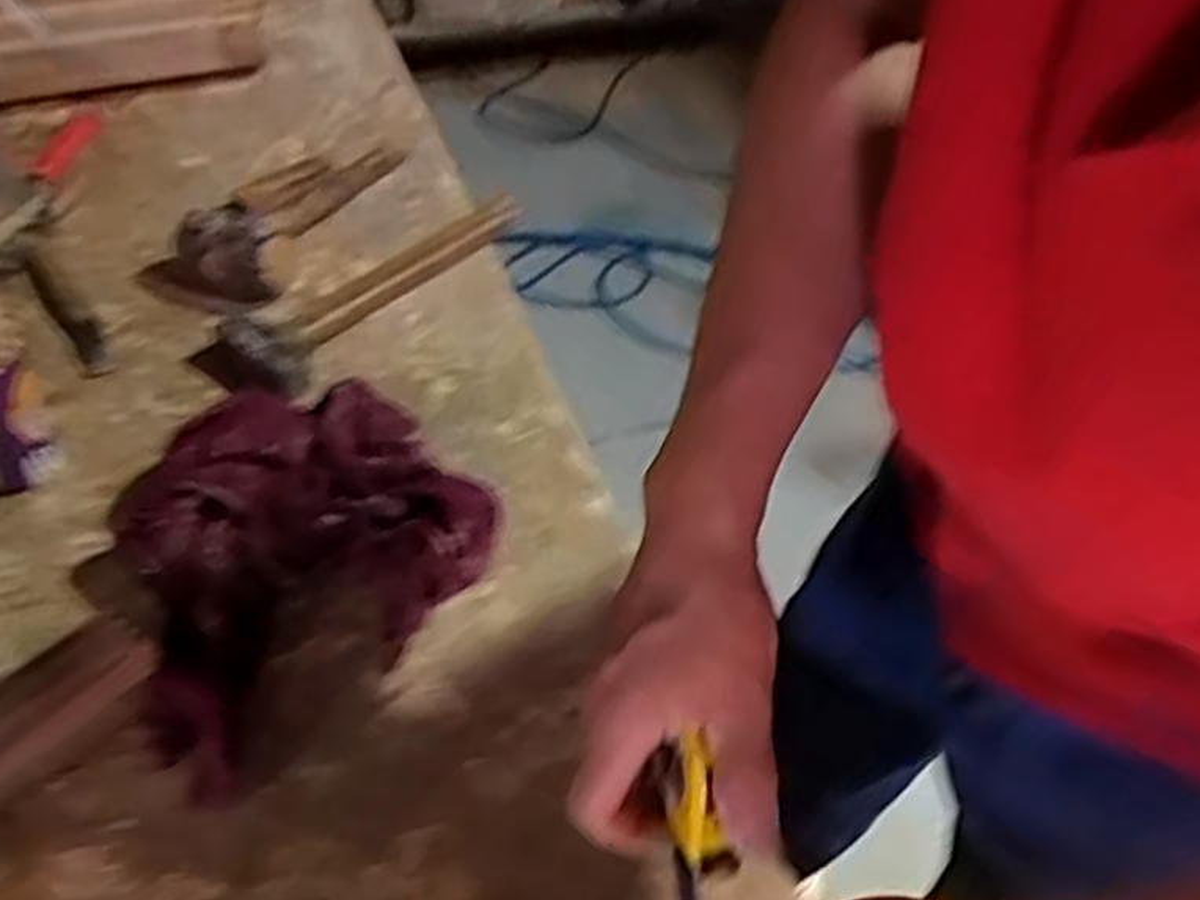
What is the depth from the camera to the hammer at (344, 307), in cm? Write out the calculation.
Opposite edges: (190, 365), (512, 222)
Actual span across the line of sight ≈ 36.1 cm
Span in pixels = √((512 − 190)² + (365 − 222)²) = 352 px
Focal length ≈ 990 px
Depth = focal length × actual span / span in pixels = 990 × 36.1 / 352 = 101.5 cm
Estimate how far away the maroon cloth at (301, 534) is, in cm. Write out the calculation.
Opposite edges: (162, 762), (492, 491)
Actual span across the line of sight ≈ 31.9 cm
Span in pixels = √((492 − 162)² + (762 − 491)²) = 427 px
Depth = focal length × actual span / span in pixels = 990 × 31.9 / 427 = 74.0 cm
